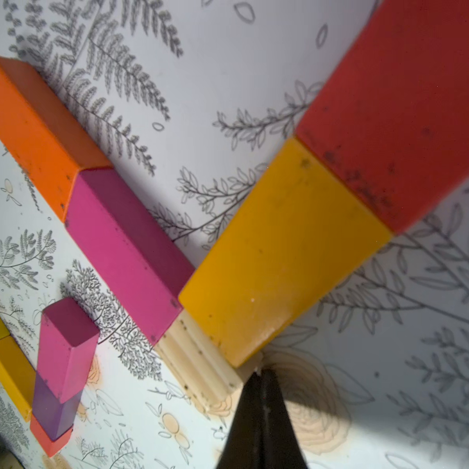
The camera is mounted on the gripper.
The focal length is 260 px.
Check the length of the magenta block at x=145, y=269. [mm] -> Around 59 millimeters, longest side.
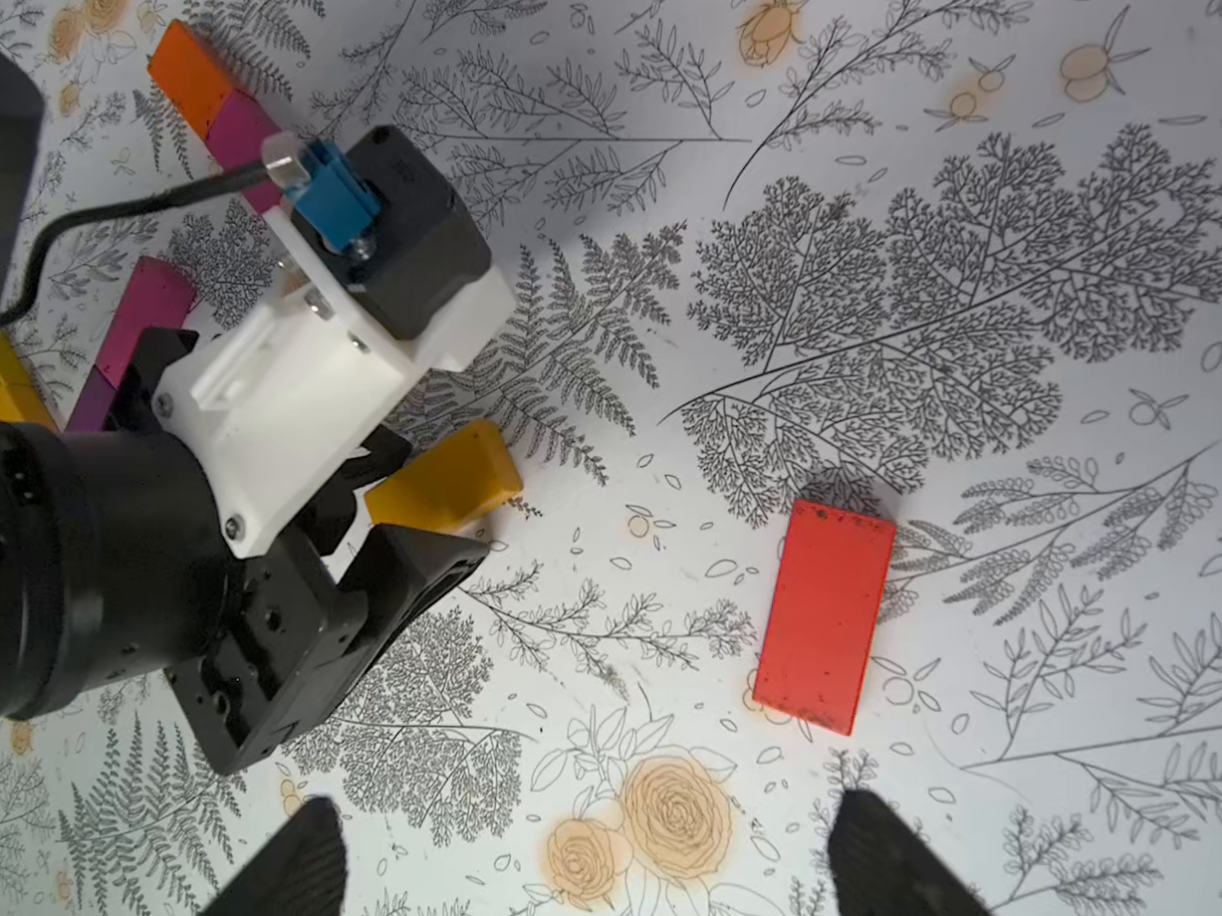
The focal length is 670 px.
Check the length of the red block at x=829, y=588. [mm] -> Around 59 millimeters, longest side.
